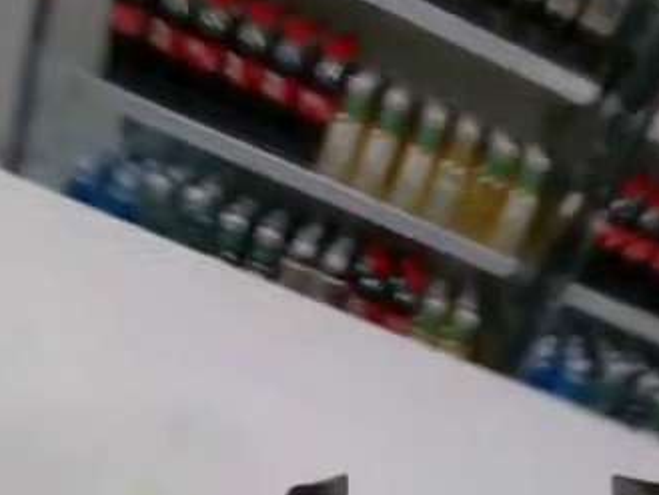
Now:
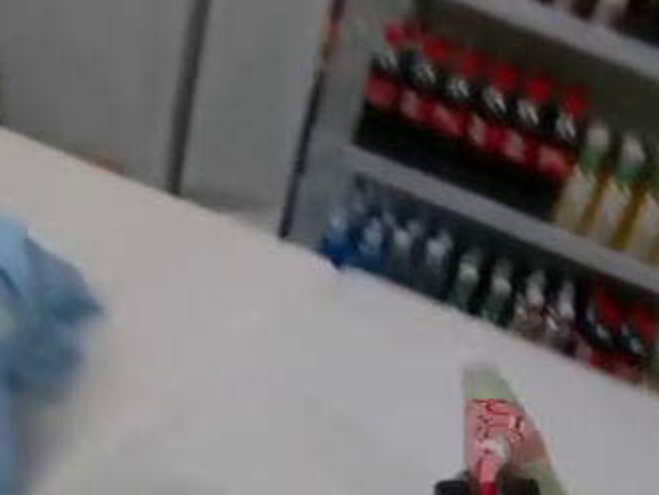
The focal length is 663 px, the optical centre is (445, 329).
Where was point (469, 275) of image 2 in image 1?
[237, 225]
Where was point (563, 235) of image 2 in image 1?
[331, 183]
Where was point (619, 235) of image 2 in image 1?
[385, 184]
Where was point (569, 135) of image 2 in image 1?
[331, 79]
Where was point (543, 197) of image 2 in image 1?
[306, 141]
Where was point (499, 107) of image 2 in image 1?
[258, 45]
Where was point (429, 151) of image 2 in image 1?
[184, 88]
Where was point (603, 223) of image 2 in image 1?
[369, 171]
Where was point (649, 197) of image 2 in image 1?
[413, 146]
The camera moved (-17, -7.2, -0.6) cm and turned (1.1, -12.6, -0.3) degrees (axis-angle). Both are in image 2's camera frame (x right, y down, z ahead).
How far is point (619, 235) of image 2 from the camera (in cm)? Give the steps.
Same point in image 1: (385, 184)
Lens distortion: small
With the camera's turn undone = (385, 184) rotated by (-1.1, 12.6, 0.3) degrees = (532, 197)
Disparity in x = 532 − 619 = -87 px
Pixels from centre = 532 − 445 = 87 px
Depth = (focal length × move right − pixels from centre × move ahead) / disparity = (663 × (-17) − 87 × (-0.6)) / (-87) = (-11271 − (-52.2)) / (-87) = -11218.8 / (-87) = 129.0 cm
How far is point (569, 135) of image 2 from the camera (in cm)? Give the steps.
Same point in image 1: (331, 79)
Lens distortion: small
With the camera's turn undone = (331, 79) rotated by (-1.1, 12.6, 0.3) degrees = (479, 96)
Disparity in x = 479 − 569 = -90 px
Pixels from centre = 479 − 445 = 34 px
Depth = (focal length × move right − pixels from centre × move ahead) / disparity = (663 × (-17) − 34 × (-0.6)) / (-90) = (-11271 − (-20.4)) / (-90) = -11250.6 / (-90) = 125.0 cm
